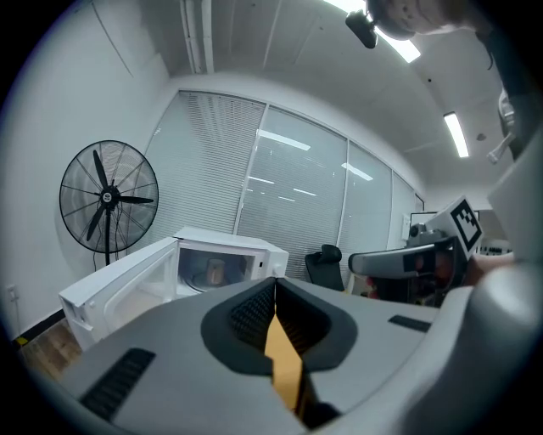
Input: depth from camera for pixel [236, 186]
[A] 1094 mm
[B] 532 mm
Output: A
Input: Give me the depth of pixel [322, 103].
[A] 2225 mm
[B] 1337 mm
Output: B
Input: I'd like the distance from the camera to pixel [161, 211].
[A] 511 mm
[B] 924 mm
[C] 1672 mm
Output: B
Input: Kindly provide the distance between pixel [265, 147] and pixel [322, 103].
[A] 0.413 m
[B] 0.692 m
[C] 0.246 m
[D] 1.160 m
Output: D
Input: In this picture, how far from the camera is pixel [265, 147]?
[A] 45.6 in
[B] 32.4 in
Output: A
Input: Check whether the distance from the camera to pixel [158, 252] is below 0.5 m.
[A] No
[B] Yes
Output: B
